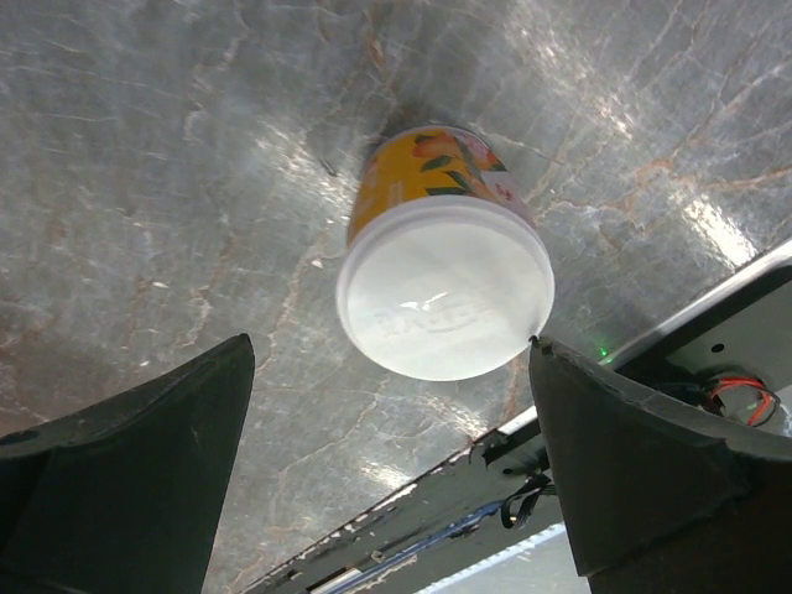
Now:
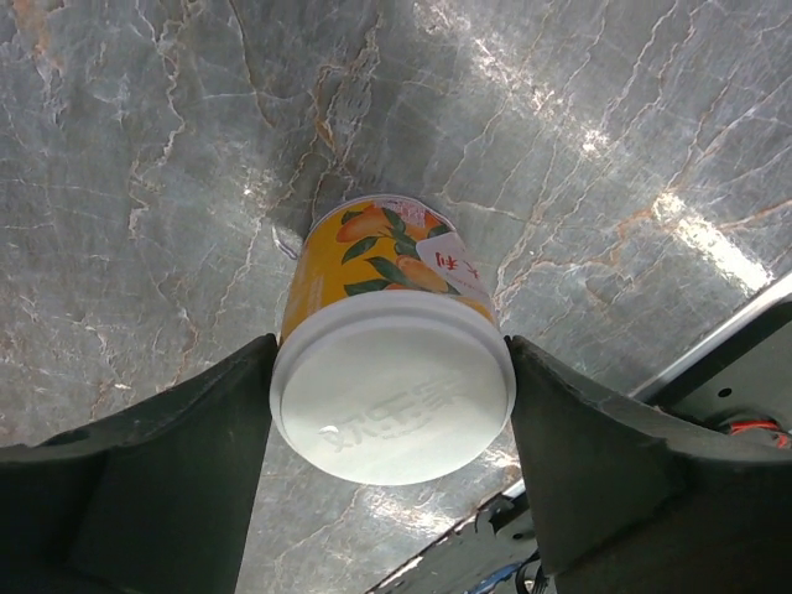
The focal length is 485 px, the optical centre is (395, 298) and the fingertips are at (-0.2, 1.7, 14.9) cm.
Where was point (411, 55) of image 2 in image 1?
out of view
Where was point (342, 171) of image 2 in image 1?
[386, 92]
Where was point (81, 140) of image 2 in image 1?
[151, 38]
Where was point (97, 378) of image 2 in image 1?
[138, 274]
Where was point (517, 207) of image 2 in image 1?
[544, 144]
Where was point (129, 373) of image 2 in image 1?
[168, 272]
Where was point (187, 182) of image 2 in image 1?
[243, 89]
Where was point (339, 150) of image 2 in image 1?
[386, 71]
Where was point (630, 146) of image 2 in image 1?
[657, 94]
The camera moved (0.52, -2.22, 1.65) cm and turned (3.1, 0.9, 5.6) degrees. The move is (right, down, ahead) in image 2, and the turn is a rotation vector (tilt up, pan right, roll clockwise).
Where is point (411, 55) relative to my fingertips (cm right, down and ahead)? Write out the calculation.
Match in image 1: out of view, so can't triangulate
Estimated depth ≈ 14.7 cm
Right of the camera = (x - centre x) · depth / focal length = (411 - 395) · 14.7 / 485 = 0.5 cm
Down from the camera = (y - centre y) · depth / focal length = (55 - 298) · 14.7 / 485 = -7.4 cm
Offset = (right, down, depth) - fingertips = (0.5, -7.4, 14.7) - (-0.2, 1.7, 14.9) = (0.7, -9.1, -0.2) cm
Between the fingers? no
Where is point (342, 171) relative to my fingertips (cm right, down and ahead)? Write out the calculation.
Match in image 1: (386, 92)
Lens distortion: small
Without the rotation = (386, 92) rotated by (-3.1, -0.9, -5.6) degrees = (360, 124)
Disparity in y = 124 - 171 = -47 px
Pixels from centre = 124 - 298 = -174 px
Depth = (focal length · move down - pixels from centre · move ahead) / disparity = (485 · (-2.22) - (-174) · 1.65) / (-47) = (-1076.7 - (-287.1)) / (-47) = -789.6 / (-47) = 16.8 cm
Right of the camera = (x - centre x) · depth / focal length = (342 - 395) · 16.8 / 485 = -1.8 cm
Down from the camera = (y - centre y) · depth / focal length = (171 - 298) · 16.8 / 485 = -4.4 cm
Offset = (right, down, depth) - fingertips = (-1.8, -4.4, 16.8) - (-0.2, 1.7, 14.9) = (-1.6, -6.1, 1.9) cm
Between the fingers? no
